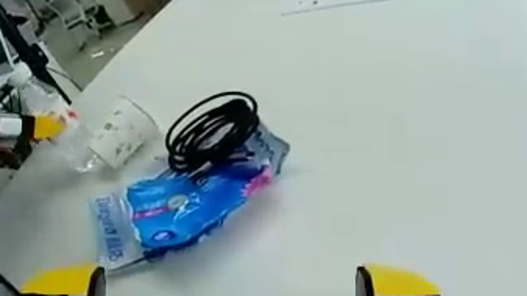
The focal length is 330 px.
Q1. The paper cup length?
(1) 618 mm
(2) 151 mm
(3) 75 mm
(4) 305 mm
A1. 3

